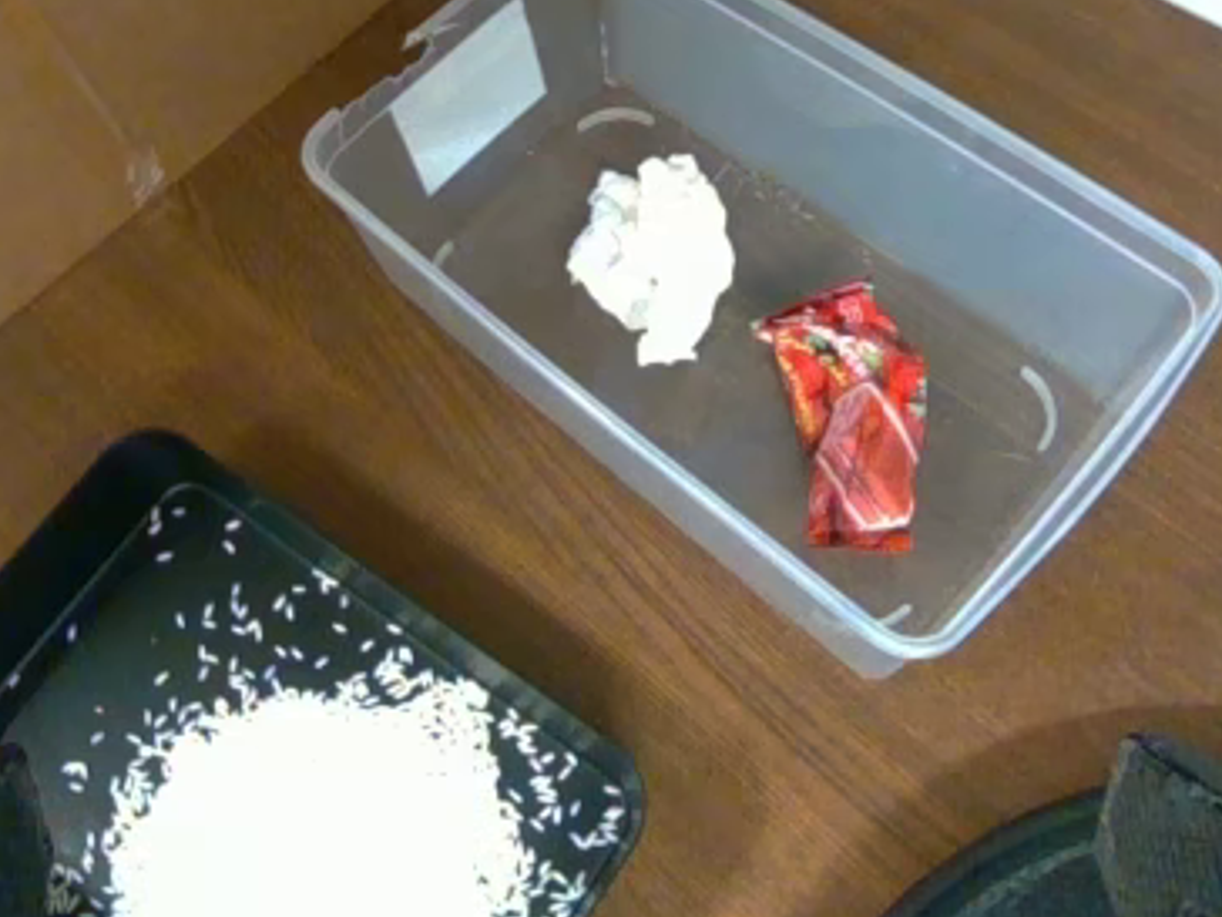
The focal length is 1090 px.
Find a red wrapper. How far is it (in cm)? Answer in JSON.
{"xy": [844, 361], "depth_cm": 44.2}
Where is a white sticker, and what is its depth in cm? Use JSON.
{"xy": [481, 89], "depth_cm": 50.7}
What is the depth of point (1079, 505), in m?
0.352
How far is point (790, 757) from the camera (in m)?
0.411
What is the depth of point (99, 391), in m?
0.517
